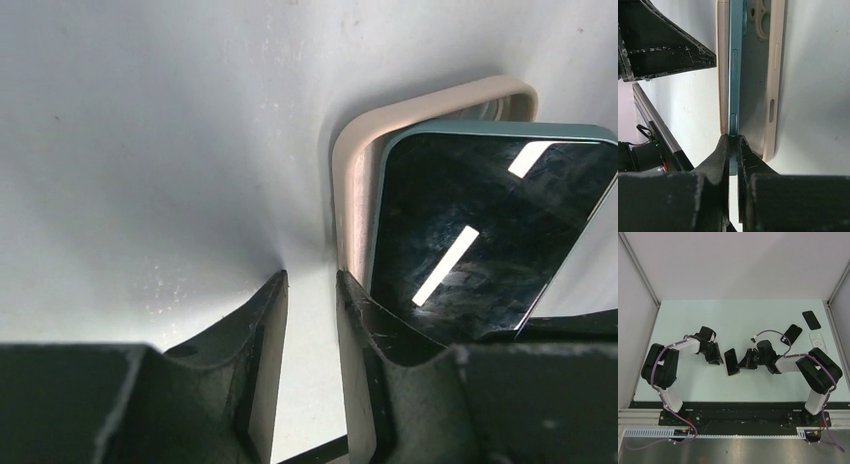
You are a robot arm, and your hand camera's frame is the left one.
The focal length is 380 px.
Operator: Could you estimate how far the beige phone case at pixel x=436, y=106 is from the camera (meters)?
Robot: 0.117 m.
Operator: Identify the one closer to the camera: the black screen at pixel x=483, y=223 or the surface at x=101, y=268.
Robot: The surface at x=101, y=268.
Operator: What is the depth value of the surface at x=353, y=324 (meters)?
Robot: 0.093 m.
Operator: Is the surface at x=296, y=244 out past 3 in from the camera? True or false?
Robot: True.
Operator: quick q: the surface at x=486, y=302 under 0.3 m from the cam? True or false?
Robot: True.
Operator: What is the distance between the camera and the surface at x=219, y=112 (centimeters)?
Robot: 9.9 cm.
